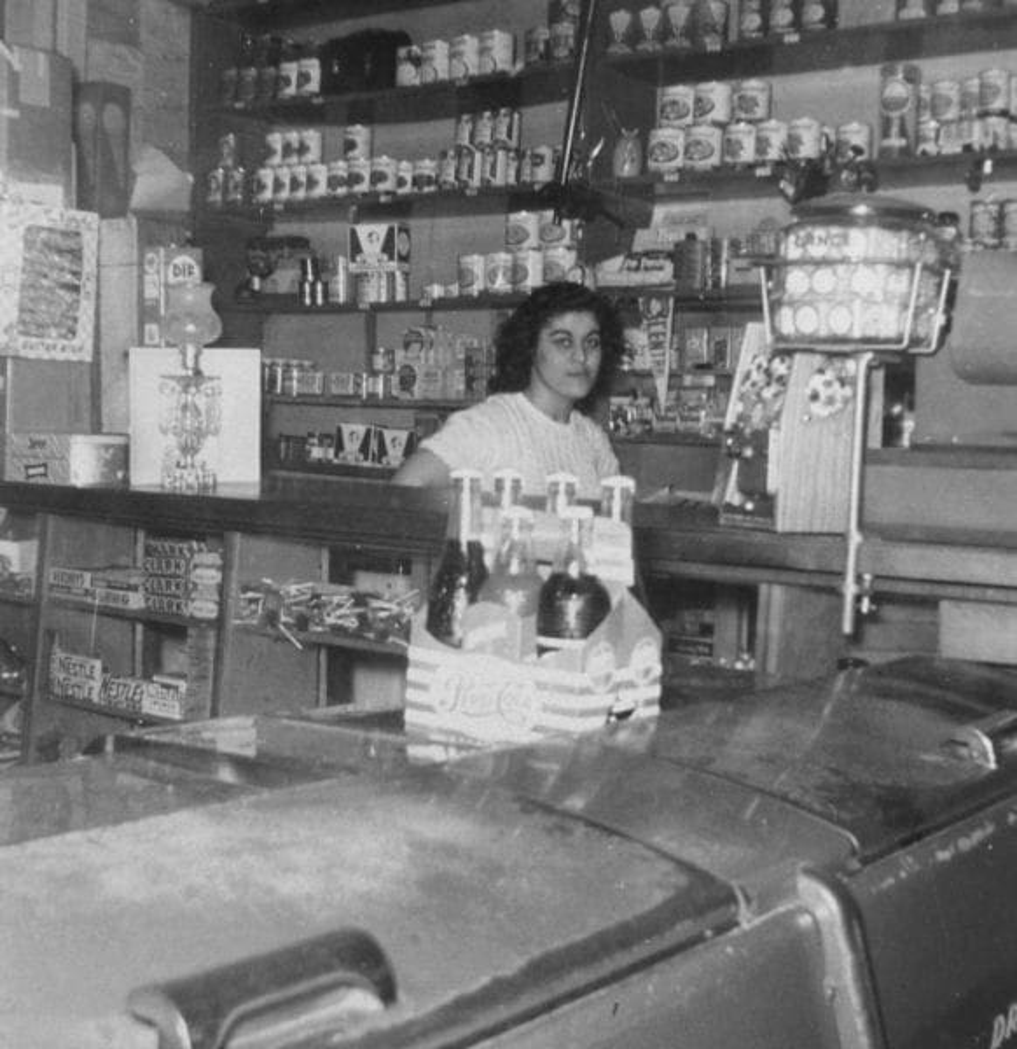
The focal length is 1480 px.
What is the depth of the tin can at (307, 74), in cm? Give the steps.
Endpoints: (308, 57), (308, 97)
True size ≈ 16.5 cm
Size in pixels = 97 − 57 = 40 px
Depth = focal length × true size / size in pixels = 1480 × 16.5 / 40 = 610.5 cm
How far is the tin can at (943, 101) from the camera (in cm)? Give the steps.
Endpoints: (945, 79), (945, 122)
True size ≈ 13.7 cm
Size in pixels = 122 − 79 = 43 px
Depth = focal length × true size / size in pixels = 1480 × 13.7 / 43 = 471.5 cm
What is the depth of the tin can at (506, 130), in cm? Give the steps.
Endpoints: (509, 107), (509, 147)
True size ≈ 15.5 cm
Size in pixels = 147 − 107 = 40 px
Depth = focal length × true size / size in pixels = 1480 × 15.5 / 40 = 573.5 cm
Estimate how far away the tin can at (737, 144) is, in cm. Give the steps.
Endpoints: (740, 122), (740, 166)
True size ≈ 15.2 cm
Size in pixels = 166 − 122 = 44 px
Depth = focal length × true size / size in pixels = 1480 × 15.2 / 44 = 511.3 cm
